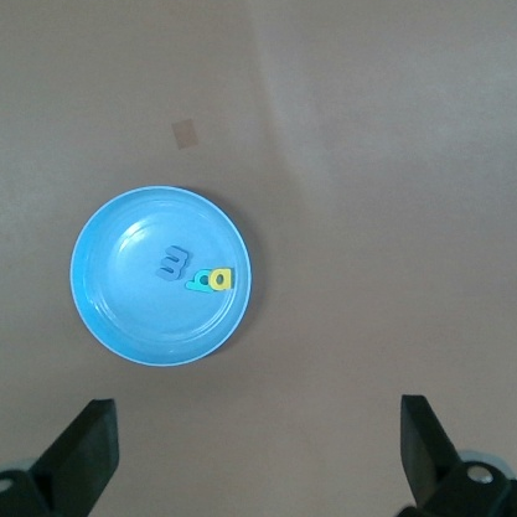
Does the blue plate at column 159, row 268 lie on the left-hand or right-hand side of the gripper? Left, that's it.
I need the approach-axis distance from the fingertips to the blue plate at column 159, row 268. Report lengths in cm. Estimated 37.5cm.
